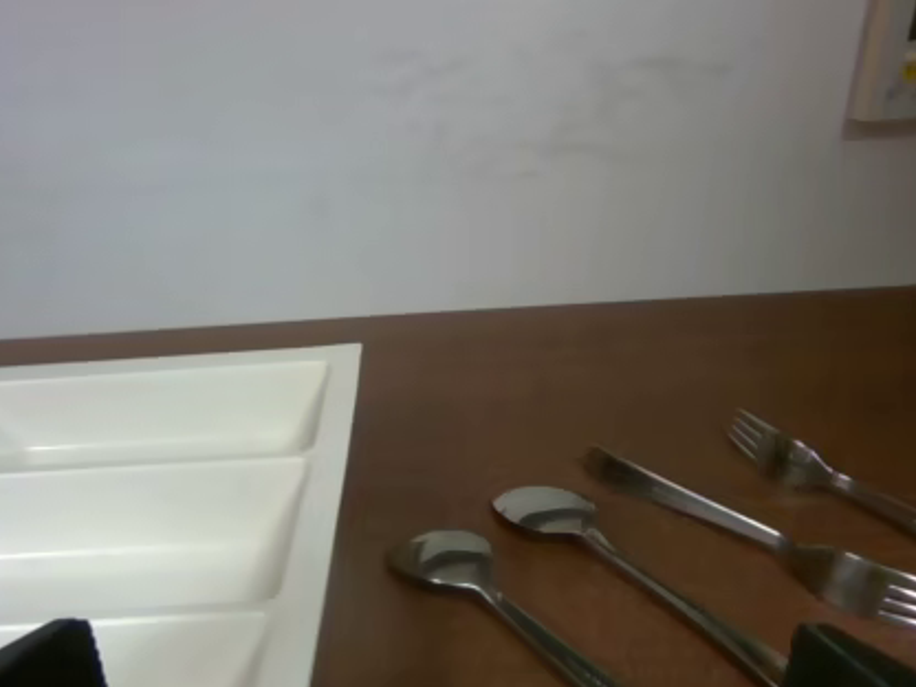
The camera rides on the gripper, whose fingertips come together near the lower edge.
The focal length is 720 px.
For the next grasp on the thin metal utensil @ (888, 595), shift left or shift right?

right

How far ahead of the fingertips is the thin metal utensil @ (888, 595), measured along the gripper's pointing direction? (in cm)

17.8 cm

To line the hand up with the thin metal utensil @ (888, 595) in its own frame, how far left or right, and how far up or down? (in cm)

right: 20.0 cm and down: 14.0 cm

